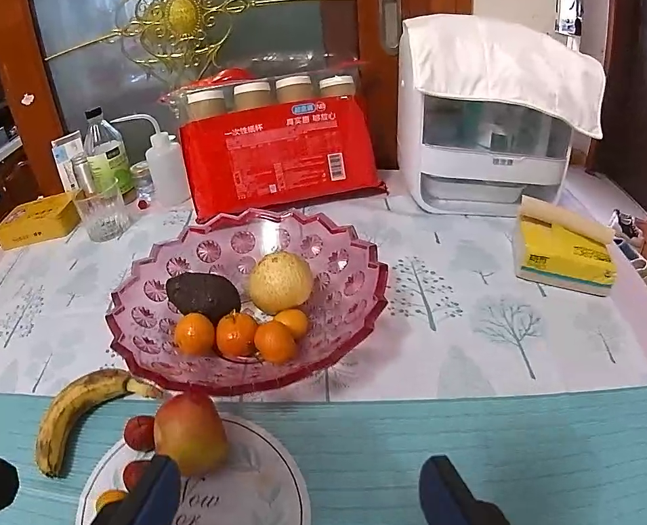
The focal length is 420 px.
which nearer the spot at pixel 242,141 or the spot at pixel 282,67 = spot at pixel 242,141
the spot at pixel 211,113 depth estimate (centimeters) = 56.4
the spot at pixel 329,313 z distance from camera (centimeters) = 42.0
